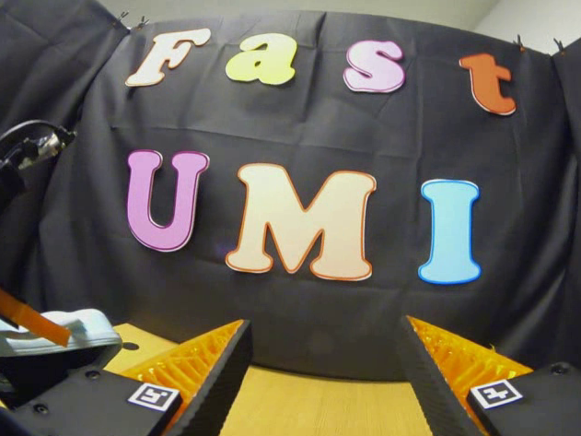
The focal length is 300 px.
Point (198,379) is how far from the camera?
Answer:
That's 9.7cm.
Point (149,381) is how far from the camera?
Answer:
That's 8.9cm.
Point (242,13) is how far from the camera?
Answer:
That's 91.1cm.
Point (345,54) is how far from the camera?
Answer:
That's 81.7cm.
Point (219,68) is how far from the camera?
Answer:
That's 85.4cm.
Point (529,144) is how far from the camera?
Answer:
That's 67.7cm.
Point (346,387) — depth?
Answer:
That's 67.3cm.
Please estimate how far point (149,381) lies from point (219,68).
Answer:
My estimate is 100.9cm.
